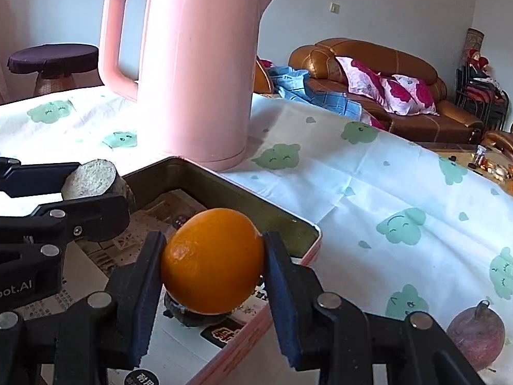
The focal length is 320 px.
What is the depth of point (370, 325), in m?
0.065
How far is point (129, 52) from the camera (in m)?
2.331
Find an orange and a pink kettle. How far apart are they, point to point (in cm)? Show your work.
Orange: at (214, 257), depth ≈ 9.6 cm
Pink kettle: at (191, 92), depth ≈ 32.4 cm
Gap across the image ≈ 10.2 cm
Depth gap = 32.4 - 9.6 = 22.8 cm
Straight-line distance = √(gap across the image² + depth gap²) = √(10.2² + 22.8²) = 25.0 cm
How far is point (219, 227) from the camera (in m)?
0.104
